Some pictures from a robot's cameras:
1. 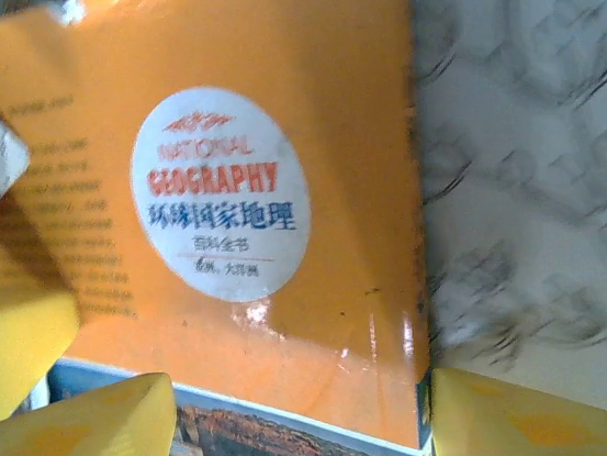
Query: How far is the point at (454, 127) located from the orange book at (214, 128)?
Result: 48 mm.
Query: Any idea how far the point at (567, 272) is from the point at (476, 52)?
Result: 41 mm.
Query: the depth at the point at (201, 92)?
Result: 90 mm.
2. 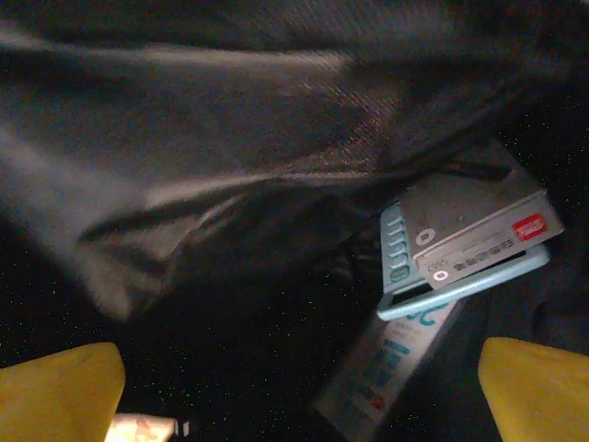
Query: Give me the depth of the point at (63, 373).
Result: 75 mm.
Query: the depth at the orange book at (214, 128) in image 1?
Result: 91 mm.
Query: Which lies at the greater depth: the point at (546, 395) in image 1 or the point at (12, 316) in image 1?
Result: The point at (12, 316) in image 1.
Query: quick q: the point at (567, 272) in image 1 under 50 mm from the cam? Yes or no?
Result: No.
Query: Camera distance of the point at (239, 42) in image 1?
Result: 84 mm.
